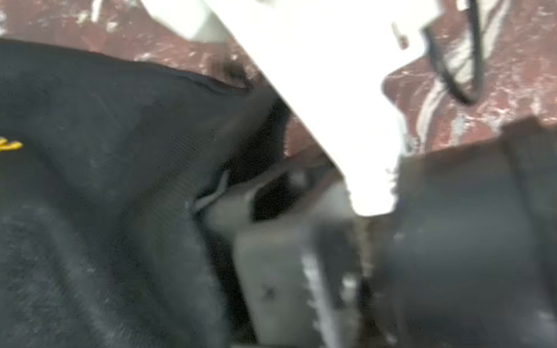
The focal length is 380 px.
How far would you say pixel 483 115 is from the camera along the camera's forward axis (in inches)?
8.11

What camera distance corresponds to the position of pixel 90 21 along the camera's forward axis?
188 millimetres

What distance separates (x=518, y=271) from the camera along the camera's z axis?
7.1cm

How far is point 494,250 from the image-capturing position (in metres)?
0.074

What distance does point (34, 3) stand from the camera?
0.609ft

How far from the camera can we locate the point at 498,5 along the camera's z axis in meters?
0.210

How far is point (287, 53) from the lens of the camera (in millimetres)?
84

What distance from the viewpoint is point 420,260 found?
7.9 centimetres
